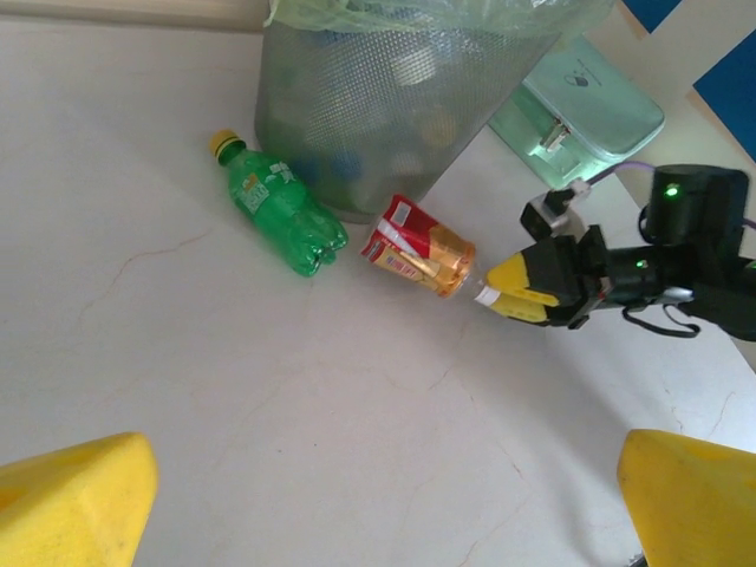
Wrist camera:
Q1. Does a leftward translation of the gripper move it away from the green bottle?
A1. No

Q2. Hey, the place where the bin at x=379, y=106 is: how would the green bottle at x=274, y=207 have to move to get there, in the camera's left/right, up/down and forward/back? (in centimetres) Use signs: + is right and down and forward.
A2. [9.3, -6.9, -5.2]

